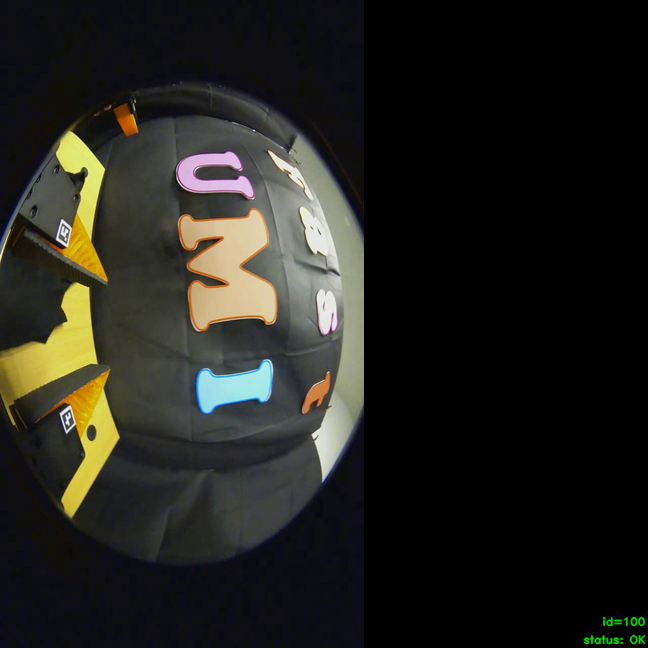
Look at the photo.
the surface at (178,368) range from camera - 0.500m
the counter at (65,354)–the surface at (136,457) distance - 0.654m
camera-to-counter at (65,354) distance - 0.343m
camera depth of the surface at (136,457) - 0.602m
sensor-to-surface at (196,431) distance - 0.504m
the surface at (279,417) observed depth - 0.429m
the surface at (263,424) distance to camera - 0.443m
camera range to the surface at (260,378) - 0.446m
